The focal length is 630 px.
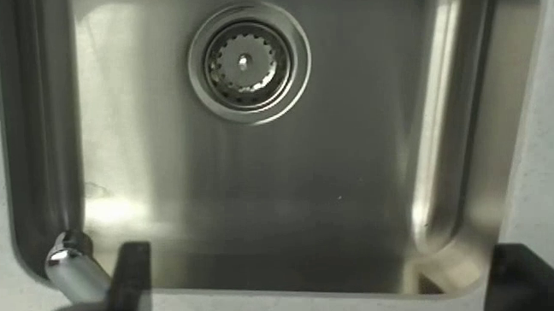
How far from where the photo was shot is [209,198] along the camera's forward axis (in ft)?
2.067

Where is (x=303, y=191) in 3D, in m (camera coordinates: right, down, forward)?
(0.026, 0.037, 0.637)

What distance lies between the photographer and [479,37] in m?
0.570

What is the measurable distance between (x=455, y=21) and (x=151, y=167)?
30.9 centimetres

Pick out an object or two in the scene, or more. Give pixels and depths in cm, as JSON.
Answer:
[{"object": "spout", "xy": [79, 279], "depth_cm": 32.0}]

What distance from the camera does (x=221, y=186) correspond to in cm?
62.9

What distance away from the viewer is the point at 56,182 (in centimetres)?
57.4

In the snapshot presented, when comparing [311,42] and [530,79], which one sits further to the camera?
[311,42]

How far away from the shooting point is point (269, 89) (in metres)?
0.617

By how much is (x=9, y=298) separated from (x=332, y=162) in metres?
0.327

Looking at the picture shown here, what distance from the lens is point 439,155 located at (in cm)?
61.3

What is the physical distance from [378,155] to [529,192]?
0.543 feet

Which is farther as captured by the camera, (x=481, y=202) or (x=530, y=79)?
(x=481, y=202)

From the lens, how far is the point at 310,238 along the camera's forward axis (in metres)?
0.642

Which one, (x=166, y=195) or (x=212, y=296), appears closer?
(x=212, y=296)

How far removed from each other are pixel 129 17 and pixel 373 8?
0.224m

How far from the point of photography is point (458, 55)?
1.914 feet

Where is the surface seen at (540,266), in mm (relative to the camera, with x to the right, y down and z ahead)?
(58, 25, 149)
